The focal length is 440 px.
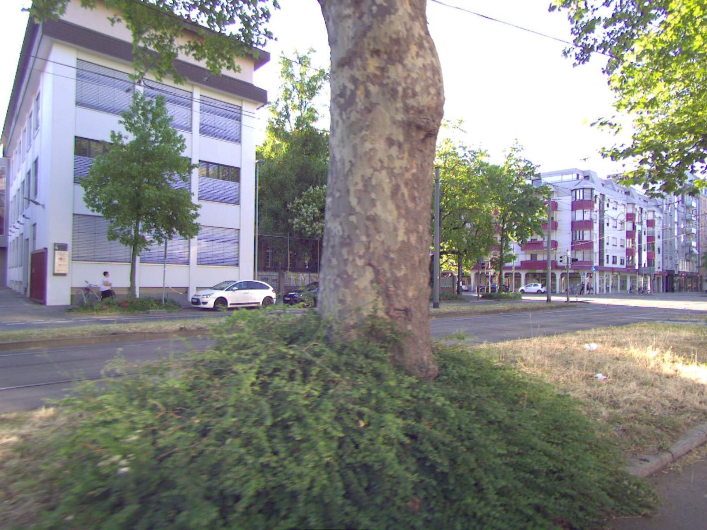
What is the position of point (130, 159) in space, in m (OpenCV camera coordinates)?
(-9.83, -4.46, 18.69)

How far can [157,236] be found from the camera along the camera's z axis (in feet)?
62.8

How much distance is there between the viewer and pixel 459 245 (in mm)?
35470

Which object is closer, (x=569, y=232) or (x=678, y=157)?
(x=678, y=157)

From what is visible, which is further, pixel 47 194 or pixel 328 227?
pixel 47 194

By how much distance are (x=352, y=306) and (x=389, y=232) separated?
0.57 meters

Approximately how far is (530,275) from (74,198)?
2609 inches

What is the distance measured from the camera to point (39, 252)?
2072 centimetres

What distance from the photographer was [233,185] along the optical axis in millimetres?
26802

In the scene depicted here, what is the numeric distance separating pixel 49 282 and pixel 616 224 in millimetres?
78068

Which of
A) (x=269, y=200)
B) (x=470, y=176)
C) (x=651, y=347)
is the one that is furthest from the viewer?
(x=269, y=200)

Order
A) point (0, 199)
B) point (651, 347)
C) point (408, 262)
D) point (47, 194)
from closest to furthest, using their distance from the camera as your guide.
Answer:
1. point (408, 262)
2. point (651, 347)
3. point (47, 194)
4. point (0, 199)

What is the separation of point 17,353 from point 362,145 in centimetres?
850

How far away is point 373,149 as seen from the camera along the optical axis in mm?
3157

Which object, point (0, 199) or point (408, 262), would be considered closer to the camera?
point (408, 262)

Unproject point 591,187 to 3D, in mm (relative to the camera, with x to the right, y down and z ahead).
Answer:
(34828, -10906, 65818)

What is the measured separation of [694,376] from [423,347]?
4721mm

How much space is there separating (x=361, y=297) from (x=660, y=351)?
6517 mm

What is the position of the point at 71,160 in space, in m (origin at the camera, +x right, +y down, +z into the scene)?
(-13.92, -4.95, 20.83)

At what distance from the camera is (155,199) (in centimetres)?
1766

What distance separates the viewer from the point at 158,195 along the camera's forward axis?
1730 cm

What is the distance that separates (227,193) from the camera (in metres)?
26.5

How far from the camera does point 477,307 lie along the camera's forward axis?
65.9 ft
